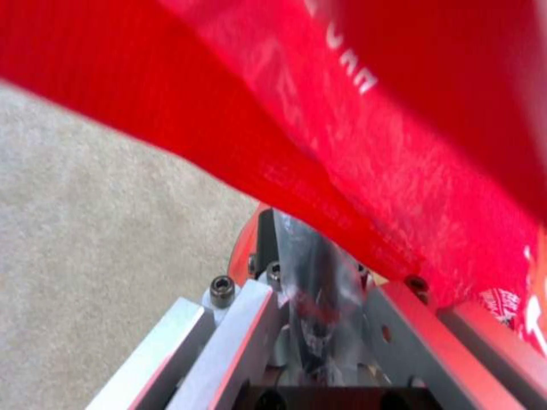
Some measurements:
The surface at (101, 268) and the surface at (188, 212): which one is nearer to the camera? Tell me briefly. Closer: the surface at (101, 268)
If you stretched a string from the surface at (180, 215) straight to the surface at (168, 265), how long would it be? Tell me briefly. About 0.070 meters, straight-line.
Say how far the surface at (188, 212) is from the surface at (22, 346). Tell me briefly. About 0.241 meters, straight-line.
Roughly how far is the surface at (101, 268) from the surface at (61, 206) in the actual scene? Tell me briefly. Straight line: 0.097 meters.
At what distance from the camera does the surface at (22, 346) appear? Answer in a sentence. That's 0.327 meters.
